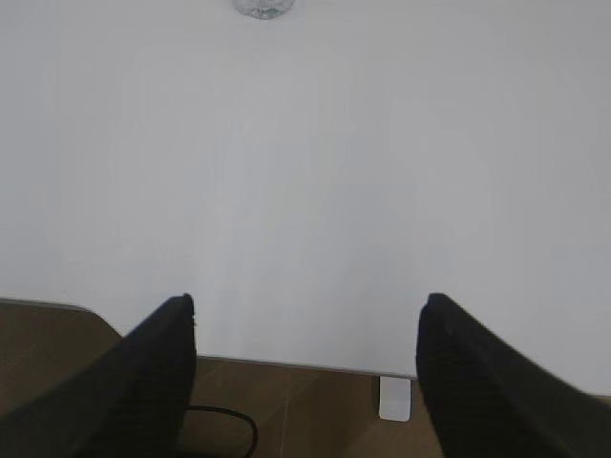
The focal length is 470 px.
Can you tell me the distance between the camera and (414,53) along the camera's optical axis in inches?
16.39

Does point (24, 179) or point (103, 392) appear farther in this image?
point (24, 179)

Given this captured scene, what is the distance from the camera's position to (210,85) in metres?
0.399

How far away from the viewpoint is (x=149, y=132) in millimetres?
378

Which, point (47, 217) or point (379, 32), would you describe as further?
point (379, 32)

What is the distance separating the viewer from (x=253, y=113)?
0.388 m

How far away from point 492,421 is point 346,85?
354 millimetres

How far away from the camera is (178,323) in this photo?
103 millimetres

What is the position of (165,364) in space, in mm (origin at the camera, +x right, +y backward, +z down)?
(-29, -97, 31)

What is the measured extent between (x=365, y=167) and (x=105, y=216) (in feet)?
0.653

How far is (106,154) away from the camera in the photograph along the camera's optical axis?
0.369 m

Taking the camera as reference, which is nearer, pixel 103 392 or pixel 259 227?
pixel 103 392

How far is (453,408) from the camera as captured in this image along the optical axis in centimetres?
9.5

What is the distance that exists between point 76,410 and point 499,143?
14.62 inches

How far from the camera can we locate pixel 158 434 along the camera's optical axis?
0.308 feet

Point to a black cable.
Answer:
(252, 426)

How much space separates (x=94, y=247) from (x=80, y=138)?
9.6 centimetres

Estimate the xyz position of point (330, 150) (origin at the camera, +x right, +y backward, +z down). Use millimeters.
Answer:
(18, -374, -50)
